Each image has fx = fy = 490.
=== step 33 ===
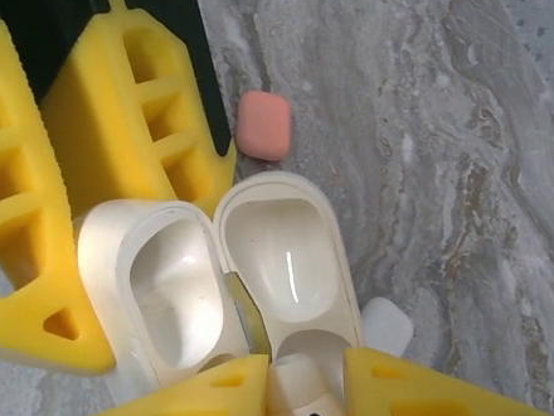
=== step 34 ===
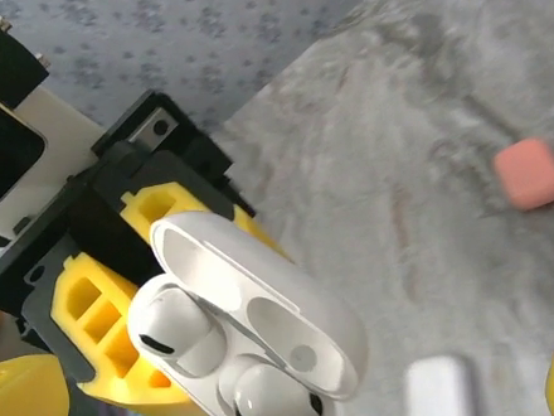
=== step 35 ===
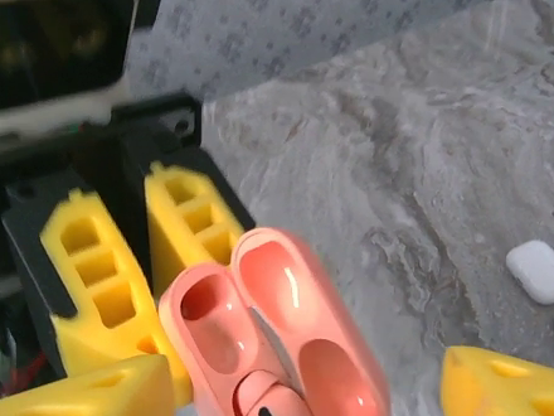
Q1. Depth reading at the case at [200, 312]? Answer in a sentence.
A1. It's about 13.6 centimetres away.

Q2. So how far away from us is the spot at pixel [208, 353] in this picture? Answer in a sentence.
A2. The depth is 12.8 centimetres.

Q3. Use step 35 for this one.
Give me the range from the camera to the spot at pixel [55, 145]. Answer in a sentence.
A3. The spot at pixel [55, 145] sits about 16.1 centimetres away.

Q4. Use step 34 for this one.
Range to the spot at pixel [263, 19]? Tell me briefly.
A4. Somewhere near 71.6 centimetres.

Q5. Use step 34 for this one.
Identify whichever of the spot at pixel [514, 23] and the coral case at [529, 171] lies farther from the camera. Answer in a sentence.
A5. The spot at pixel [514, 23] is the farther one.

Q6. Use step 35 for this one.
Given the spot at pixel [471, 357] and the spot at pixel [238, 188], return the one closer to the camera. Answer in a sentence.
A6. That's the spot at pixel [471, 357].

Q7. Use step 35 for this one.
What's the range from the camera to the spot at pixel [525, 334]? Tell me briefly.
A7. Roughly 41.7 centimetres.

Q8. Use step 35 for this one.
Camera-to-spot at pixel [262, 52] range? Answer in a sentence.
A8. It's roughly 74.3 centimetres from the lens.

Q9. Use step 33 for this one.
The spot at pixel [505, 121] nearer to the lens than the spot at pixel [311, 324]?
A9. No

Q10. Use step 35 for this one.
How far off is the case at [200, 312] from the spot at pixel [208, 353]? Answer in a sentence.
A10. It comes to 1.2 centimetres.

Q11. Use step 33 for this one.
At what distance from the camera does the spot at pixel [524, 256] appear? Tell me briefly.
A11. Depth: 47.7 centimetres.

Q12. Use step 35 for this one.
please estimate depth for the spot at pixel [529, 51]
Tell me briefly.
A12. About 64.8 centimetres.

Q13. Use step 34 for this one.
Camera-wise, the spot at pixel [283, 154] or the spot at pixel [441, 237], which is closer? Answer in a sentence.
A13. It's the spot at pixel [441, 237].

